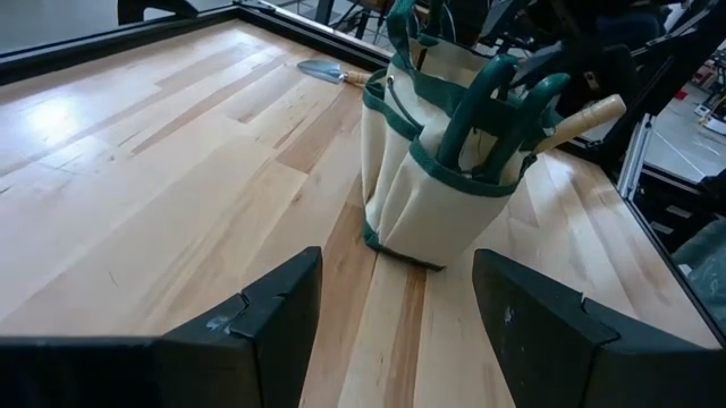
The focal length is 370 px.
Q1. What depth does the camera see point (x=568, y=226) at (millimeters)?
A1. 472 mm

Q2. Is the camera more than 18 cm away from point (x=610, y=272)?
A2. yes

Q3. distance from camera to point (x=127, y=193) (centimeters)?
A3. 28.4 cm

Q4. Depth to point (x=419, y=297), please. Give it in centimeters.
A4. 29.7 cm

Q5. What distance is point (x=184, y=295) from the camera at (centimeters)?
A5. 23.5 cm

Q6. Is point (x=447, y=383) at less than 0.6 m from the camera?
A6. yes

